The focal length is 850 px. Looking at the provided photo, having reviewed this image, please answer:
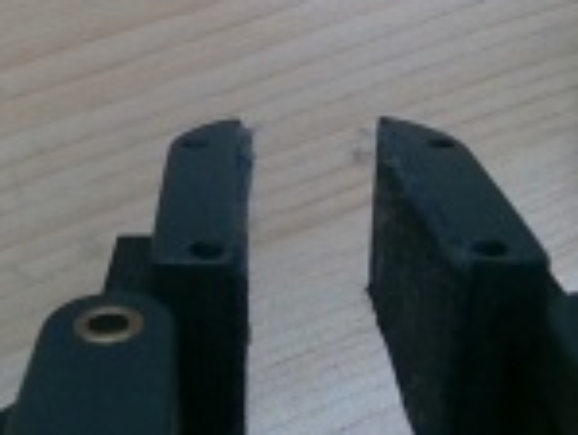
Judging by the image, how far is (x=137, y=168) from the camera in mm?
197

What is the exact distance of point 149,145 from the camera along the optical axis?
0.201 meters

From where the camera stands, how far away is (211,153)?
104 millimetres

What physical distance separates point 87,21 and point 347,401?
12.2 cm

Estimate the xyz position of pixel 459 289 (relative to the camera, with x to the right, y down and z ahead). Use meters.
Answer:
(0.015, 0.006, 0.078)

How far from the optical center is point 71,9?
22.4 cm

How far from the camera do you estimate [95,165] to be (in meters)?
0.197

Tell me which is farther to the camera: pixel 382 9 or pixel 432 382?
pixel 382 9

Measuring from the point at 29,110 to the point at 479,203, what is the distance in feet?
0.480

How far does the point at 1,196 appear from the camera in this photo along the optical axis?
0.192 meters

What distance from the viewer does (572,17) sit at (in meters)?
0.229

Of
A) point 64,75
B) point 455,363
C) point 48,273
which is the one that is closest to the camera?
point 455,363

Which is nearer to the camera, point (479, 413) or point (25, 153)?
point (479, 413)

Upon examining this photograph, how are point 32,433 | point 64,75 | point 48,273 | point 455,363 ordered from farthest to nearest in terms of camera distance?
point 64,75 > point 48,273 > point 455,363 > point 32,433

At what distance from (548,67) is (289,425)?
115 mm

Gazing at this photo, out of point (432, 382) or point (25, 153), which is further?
point (25, 153)

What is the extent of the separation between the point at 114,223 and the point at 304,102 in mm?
56

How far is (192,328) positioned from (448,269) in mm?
24

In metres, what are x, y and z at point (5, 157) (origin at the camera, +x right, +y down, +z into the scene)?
(-0.068, -0.014, 0.197)

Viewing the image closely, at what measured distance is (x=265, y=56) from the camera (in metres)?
0.217

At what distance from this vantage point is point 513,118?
0.210m

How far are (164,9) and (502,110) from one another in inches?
3.64

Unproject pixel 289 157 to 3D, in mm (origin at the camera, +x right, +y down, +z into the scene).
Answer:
(0, -15, 201)
